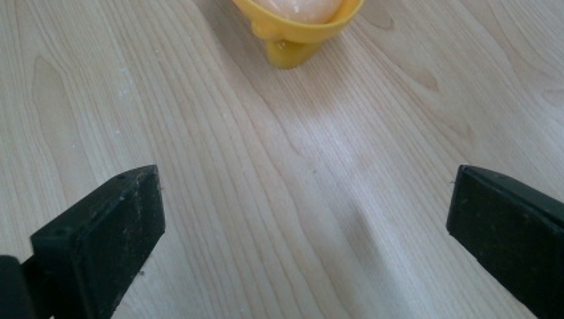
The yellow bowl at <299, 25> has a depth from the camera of 14 centimeters.
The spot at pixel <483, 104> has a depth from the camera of 17 centimeters.
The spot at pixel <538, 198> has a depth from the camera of 7 centimeters.
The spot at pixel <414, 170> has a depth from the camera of 17 centimeters.
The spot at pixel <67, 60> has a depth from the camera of 20 centimeters.
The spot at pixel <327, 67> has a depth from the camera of 19 centimeters.
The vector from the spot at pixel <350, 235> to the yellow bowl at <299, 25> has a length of 11 centimeters.
